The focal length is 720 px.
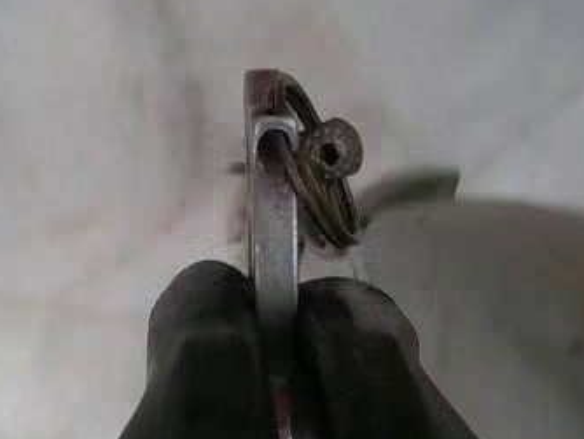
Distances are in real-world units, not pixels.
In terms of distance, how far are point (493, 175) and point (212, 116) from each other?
9.85 inches

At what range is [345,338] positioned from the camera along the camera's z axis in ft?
0.248

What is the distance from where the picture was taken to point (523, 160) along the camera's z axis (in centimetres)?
64.2

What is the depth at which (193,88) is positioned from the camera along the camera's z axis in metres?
0.610

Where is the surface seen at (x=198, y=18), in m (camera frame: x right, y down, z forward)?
(-0.081, -0.170, 0.607)

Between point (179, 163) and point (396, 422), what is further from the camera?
point (179, 163)

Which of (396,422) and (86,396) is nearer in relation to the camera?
(396,422)

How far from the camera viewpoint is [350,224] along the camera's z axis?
0.091 m

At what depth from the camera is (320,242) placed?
9.3 cm

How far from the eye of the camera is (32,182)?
600mm

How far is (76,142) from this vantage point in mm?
602

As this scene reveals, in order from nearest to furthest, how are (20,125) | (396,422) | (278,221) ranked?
(396,422) < (278,221) < (20,125)

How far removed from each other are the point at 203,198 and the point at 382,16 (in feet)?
0.709

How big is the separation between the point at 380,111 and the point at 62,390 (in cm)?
37.3

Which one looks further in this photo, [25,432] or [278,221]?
[25,432]

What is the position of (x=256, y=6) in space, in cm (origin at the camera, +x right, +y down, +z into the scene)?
(-3.2, -18.0, 61.2)

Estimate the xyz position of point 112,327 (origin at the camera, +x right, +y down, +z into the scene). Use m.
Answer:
(-0.159, 0.097, 0.612)

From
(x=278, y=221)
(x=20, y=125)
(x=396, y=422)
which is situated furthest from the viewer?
(x=20, y=125)

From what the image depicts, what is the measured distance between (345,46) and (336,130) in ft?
1.761

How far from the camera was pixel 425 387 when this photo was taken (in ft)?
0.231

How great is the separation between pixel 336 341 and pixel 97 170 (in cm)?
56.0

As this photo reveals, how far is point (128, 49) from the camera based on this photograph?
0.603m

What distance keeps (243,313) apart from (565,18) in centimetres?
63.4
